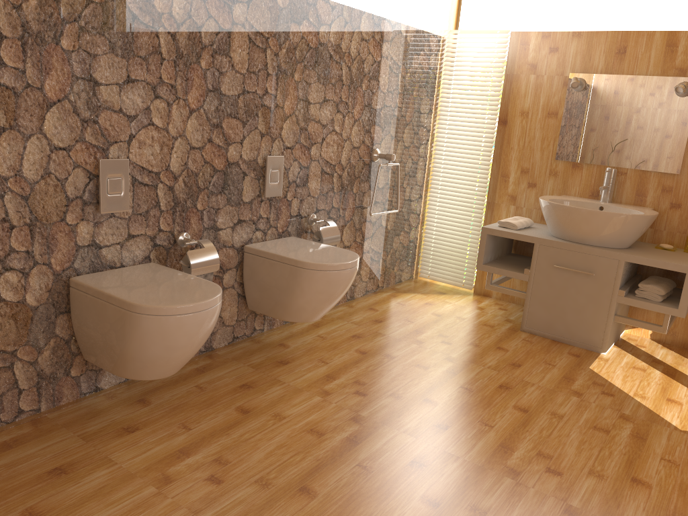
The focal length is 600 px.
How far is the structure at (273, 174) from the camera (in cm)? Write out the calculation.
Endpoints: (275, 156), (273, 196)
Physical span ≈ 20.1 cm
Apparent span = sqrt((275 - 273)^2 + (196 - 156)^2) = 40 px
Distance from the camera = focal length * physical span / apparent span = 600 * 20.1 / 40 = 301.5 cm
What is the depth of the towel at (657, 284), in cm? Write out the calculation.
Endpoints: (640, 281), (673, 289)
Physical span ≈ 17.9 cm
Apparent span = sqrt((673 - 640)^2 + (289 - 281)^2) = 34 px
Distance from the camera = focal length * physical span / apparent span = 600 * 17.9 / 34 = 315.9 cm
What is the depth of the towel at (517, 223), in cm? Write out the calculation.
Endpoints: (498, 225), (532, 220)
Physical span ≈ 21.3 cm
Apparent span = sqrt((532 - 498)^2 + (225 - 220)^2) = 34 px
Distance from the camera = focal length * physical span / apparent span = 600 * 21.3 / 34 = 375.9 cm
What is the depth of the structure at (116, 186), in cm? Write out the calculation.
Endpoints: (114, 159), (115, 212)
Physical span ≈ 19.9 cm
Apparent span = sqrt((115 - 114)^2 + (212 - 159)^2) = 53 px
Distance from the camera = focal length * physical span / apparent span = 600 * 19.9 / 53 = 225.3 cm
